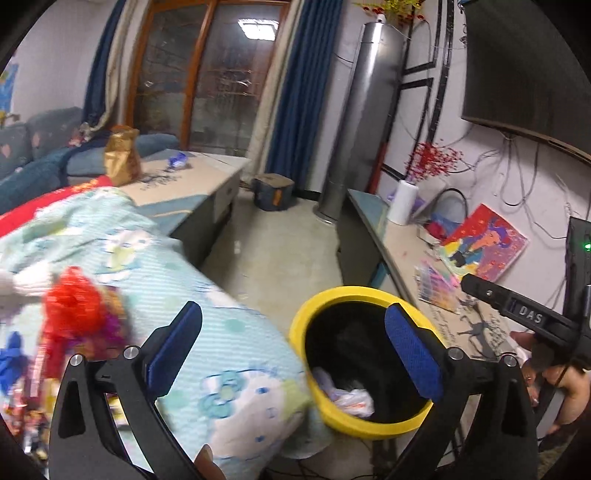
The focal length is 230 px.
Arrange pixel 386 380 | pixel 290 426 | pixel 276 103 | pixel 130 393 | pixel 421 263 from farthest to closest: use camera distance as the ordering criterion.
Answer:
pixel 276 103 > pixel 421 263 > pixel 386 380 > pixel 290 426 > pixel 130 393

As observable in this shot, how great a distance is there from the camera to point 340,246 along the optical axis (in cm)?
128.1

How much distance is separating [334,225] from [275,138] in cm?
91.2

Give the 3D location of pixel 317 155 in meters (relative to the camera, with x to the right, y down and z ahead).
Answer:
(0.221, -0.812, 2.007)

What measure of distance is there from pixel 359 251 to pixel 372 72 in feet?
4.450

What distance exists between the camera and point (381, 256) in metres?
0.748

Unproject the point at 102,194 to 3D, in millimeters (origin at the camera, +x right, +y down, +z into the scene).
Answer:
(-430, -108, 366)

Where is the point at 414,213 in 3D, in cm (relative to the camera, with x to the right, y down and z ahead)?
(60.3, -14.5, 101.8)

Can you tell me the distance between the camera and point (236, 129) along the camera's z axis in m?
2.099

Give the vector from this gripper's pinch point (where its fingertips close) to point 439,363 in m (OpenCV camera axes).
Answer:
(0.051, 0.008, -0.071)

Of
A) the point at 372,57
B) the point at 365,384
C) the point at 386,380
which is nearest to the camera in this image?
the point at 386,380

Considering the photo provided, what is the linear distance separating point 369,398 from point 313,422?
257 mm

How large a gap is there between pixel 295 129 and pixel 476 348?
190.2 centimetres

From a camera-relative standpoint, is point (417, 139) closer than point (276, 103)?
Yes

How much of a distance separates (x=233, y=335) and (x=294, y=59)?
2.053m

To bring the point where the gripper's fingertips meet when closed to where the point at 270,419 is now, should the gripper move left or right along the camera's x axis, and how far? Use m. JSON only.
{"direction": "left", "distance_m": 0.019}

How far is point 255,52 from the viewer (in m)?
1.665

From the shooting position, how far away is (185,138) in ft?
6.677

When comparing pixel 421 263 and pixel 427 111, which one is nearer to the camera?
pixel 421 263

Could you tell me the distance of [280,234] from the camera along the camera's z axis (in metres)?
1.553

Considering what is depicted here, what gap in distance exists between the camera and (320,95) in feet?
5.367

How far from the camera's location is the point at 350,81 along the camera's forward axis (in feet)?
4.594

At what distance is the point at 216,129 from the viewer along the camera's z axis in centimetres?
209.1

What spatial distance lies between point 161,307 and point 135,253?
4.13 inches

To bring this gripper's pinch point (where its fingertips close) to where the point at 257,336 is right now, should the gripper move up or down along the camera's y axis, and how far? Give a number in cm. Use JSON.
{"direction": "down", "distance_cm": 6.1}

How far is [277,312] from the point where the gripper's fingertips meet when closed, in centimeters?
87.9

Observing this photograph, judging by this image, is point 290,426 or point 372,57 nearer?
point 290,426
